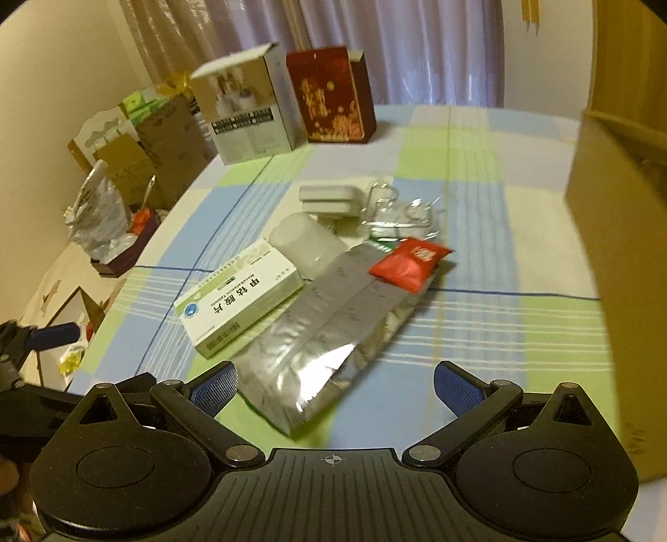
Which of the foil pouch or the red packet located at (408, 266) has the larger y coordinate if y increases downward in the image? Answer: The foil pouch
To crop the red packet located at (408, 266) out of the photo while keeping the foil pouch, which edge should you trim from: bottom or top? Answer: Top
